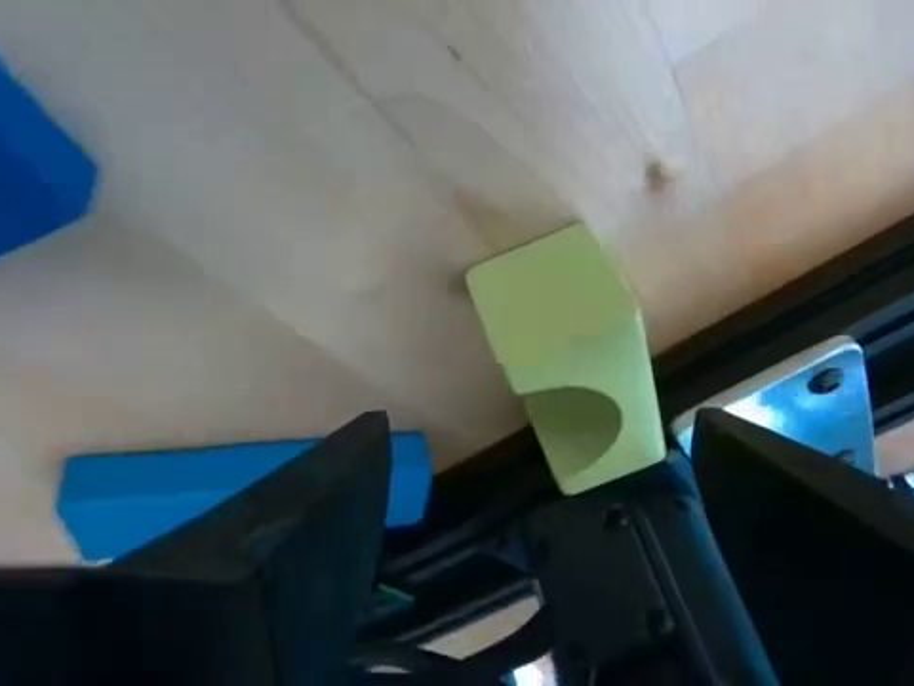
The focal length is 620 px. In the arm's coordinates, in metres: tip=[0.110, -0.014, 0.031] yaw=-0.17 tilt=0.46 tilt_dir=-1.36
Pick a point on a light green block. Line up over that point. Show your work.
Light green block: pixel (572, 359)
Where the gripper would land: (520, 401)
Offset right in the image: about 0.010 m
Offset up in the image: about 0.009 m
Image right, in the arm's axes = (cos(yaw), sin(yaw)) = (cos(-0.17), sin(-0.17)) = (0.986, -0.169)
Image up, in the arm's axes = (-sin(yaw), cos(yaw)) = (0.169, 0.986)
Move = offset right * image right + offset up * image up = 0.010 * (0.986, -0.169) + 0.009 * (0.169, 0.986) = (0.011, 0.007) m
Target = tip + move = (0.110, -0.014) + (0.011, 0.007) = (0.121, -0.007) m
Distance to move = sqrt(0.011^2 + 0.007^2) = 0.013 m
Lined up already (within 0.02 m)? 0.013 < 0.02, so yes
